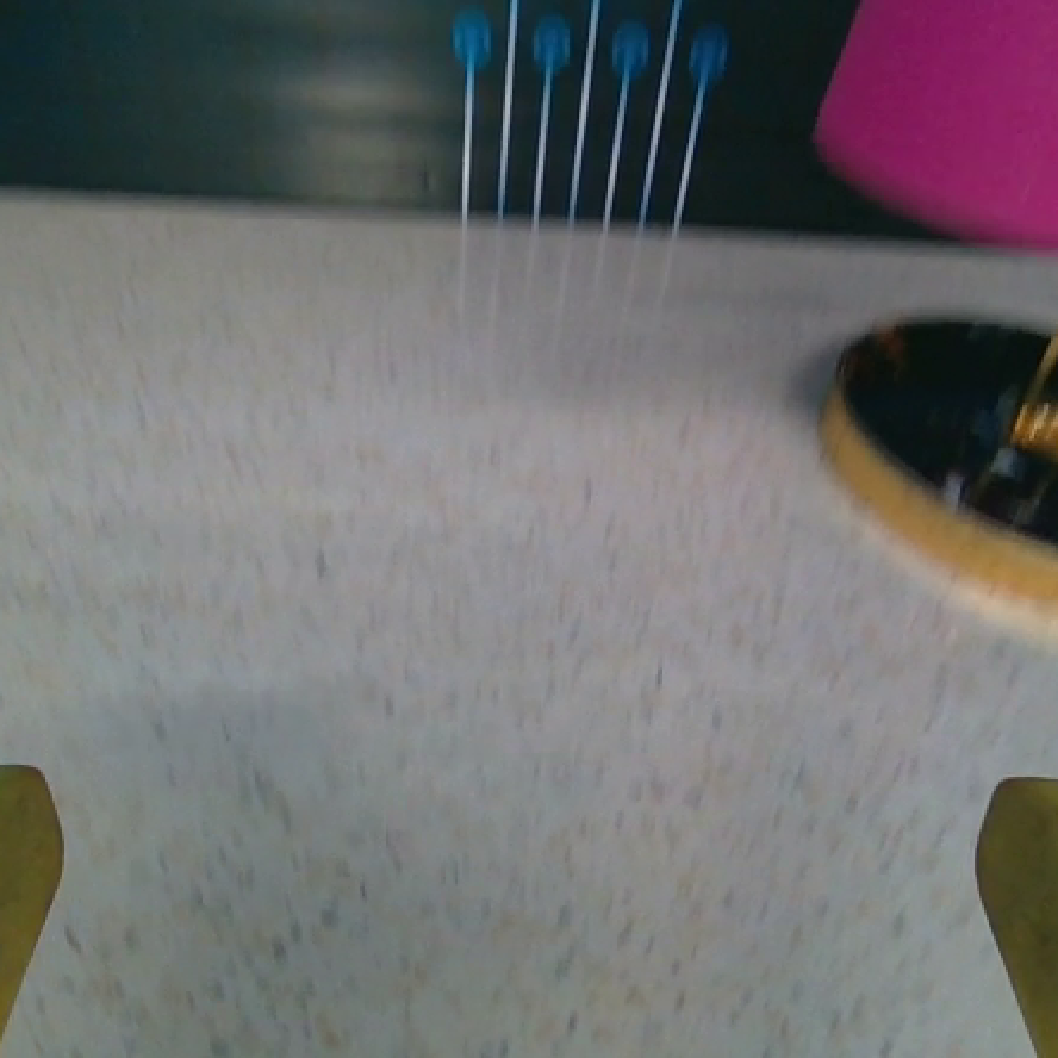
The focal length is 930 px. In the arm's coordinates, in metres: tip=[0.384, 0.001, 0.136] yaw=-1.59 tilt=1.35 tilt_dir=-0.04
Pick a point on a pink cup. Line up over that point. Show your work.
Pink cup: pixel (1040, 70)
Spot straight below the gripper: below the image
Error right in the image ≈ 0.083 m
Error up in the image ≈ 0.112 m
Image right, in the arm's axes = (cos(yaw), sin(yaw)) = (cos(-1.59), sin(-1.59)) = (-0.019, -1.000)
Image up, in the arm's axes = (-sin(yaw), cos(yaw)) = (1.000, -0.019)
Move = error right × image right + error up × image up = 0.083 × (-0.019, -1.000) + 0.112 × (1.000, -0.019) = (0.110, -0.085) m
Target = tip + move = (0.384, 0.001) + (0.110, -0.085) = (0.494, -0.084) m
Distance to move = √(0.110² + (-0.085)²) = 0.139 m
Lined up before moving (within 0.02 m)? 0.139 ≥ 0.02, so no
